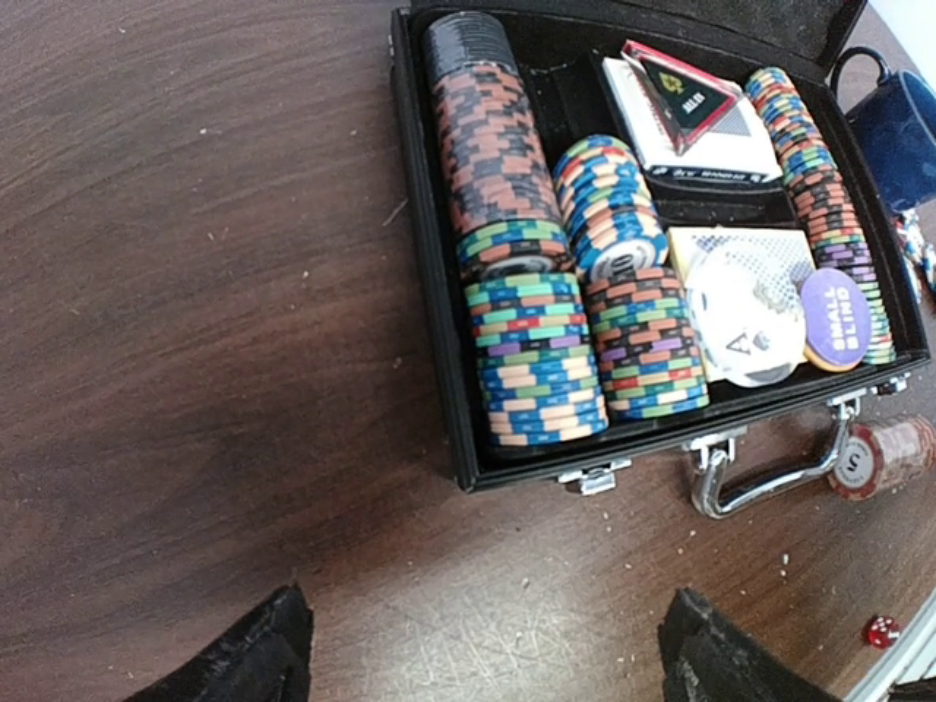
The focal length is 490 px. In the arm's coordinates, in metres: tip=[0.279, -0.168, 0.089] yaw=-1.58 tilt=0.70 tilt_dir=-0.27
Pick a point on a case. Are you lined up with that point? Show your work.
Case: at (560, 40)
Where the gripper would land if lowered vertically: (438, 562)
Error right in the picture ≈ 0.046 m
Error up in the picture ≈ 0.229 m
Picture right, in the arm's axes = (cos(yaw), sin(yaw)) = (cos(-1.58), sin(-1.58)) = (-0.009, -1.000)
Picture up, in the arm's axes = (-sin(yaw), cos(yaw)) = (1.000, -0.009)
Move = error right × picture right + error up × picture up = 0.046 × (-0.009, -1.000) + 0.229 × (1.000, -0.009) = (0.229, -0.048) m
Target = tip + move = (0.279, -0.168) + (0.229, -0.048) = (0.508, -0.216) m
Length of the move = √(0.229² + (-0.048)²) = 0.234 m
Lined up (within 0.02 m)? 0.234 ≥ 0.02, so no
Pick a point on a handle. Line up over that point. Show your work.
Handle: at (853, 51)
Where the gripper would land if lowered vertically: (438, 562)
Error right in the picture ≈ 0.256 m
Error up in the picture ≈ 0.291 m
Picture right, in the arm's axes = (cos(yaw), sin(yaw)) = (cos(-1.58), sin(-1.58)) = (-0.009, -1.000)
Picture up, in the arm's axes = (-sin(yaw), cos(yaw)) = (1.000, -0.009)
Move = error right × picture right + error up × picture up = 0.256 × (-0.009, -1.000) + 0.291 × (1.000, -0.009) = (0.289, -0.259) m
Target = tip + move = (0.279, -0.168) + (0.289, -0.259) = (0.568, -0.427) m
Length of the move = √(0.289² + (-0.259)²) = 0.388 m
Lined up to begin with (within 0.02 m)? 0.388 ≥ 0.02, so no
